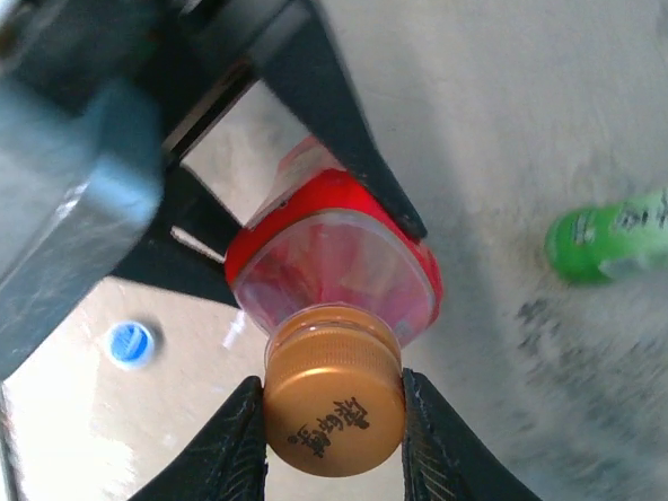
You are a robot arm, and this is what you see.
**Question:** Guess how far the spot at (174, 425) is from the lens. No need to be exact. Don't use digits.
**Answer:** thirty centimetres

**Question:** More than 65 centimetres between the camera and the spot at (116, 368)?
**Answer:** no

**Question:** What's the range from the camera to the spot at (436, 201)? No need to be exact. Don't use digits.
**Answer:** thirty-seven centimetres

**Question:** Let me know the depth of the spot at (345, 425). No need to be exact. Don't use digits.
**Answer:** nine centimetres

